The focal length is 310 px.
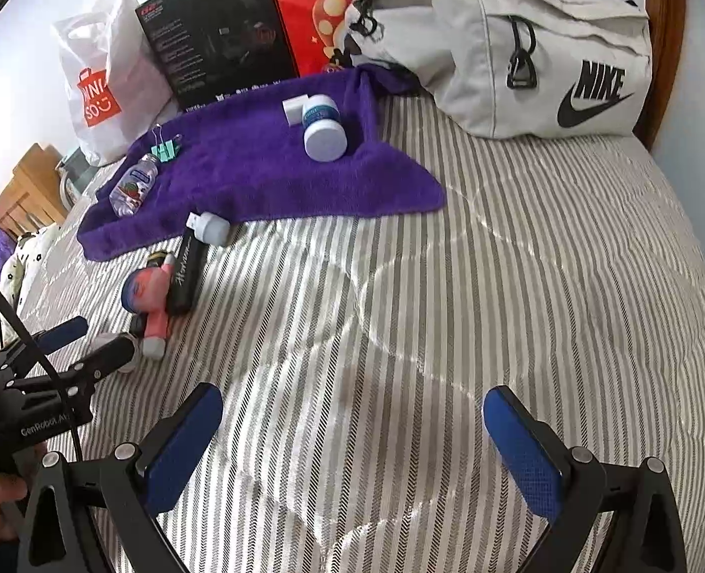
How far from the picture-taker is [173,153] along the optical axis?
0.323 meters

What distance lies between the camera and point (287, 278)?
8.00 inches

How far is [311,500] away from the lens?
0.129 metres

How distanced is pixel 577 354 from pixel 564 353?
0.034 ft

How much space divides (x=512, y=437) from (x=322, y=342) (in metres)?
0.118

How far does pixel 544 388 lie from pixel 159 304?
10.05 inches

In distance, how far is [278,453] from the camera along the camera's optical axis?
14.5cm

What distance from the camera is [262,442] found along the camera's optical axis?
149 mm

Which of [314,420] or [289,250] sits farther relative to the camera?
[289,250]

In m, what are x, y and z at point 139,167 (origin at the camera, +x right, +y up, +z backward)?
(-0.252, 0.144, -0.282)

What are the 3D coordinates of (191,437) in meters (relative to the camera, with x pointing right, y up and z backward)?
(-0.050, -0.046, -0.077)

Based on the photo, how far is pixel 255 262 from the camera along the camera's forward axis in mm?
215

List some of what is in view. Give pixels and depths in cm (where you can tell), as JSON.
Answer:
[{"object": "towel", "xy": [257, 177], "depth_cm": 20.7}, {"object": "grey Nike bag", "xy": [523, 47]}]

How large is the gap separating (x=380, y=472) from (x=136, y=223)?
0.274 metres

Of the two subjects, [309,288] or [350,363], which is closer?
[350,363]

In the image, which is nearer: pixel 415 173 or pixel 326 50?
pixel 415 173

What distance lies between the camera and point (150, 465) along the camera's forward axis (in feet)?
0.185

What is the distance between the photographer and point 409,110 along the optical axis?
0.965 ft
